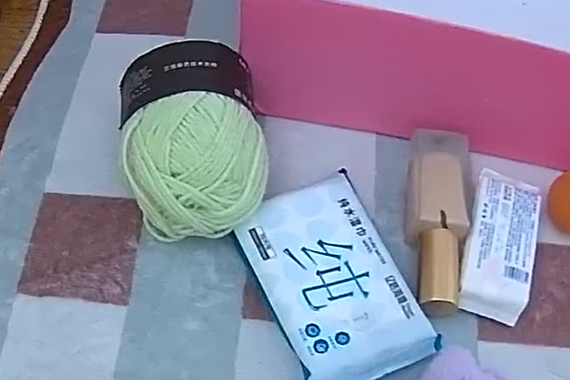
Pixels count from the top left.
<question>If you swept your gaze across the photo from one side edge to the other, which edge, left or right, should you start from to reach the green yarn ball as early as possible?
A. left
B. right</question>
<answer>A</answer>
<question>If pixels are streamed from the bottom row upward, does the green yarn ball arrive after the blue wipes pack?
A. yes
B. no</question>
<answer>A</answer>
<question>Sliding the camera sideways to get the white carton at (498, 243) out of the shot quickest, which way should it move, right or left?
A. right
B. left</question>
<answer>B</answer>
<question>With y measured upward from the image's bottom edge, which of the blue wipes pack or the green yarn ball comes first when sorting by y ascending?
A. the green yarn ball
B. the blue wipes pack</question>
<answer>B</answer>
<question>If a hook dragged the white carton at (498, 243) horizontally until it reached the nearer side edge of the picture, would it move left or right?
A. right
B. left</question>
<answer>A</answer>
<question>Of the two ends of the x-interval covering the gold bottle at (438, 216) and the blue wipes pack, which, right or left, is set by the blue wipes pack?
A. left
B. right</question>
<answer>A</answer>
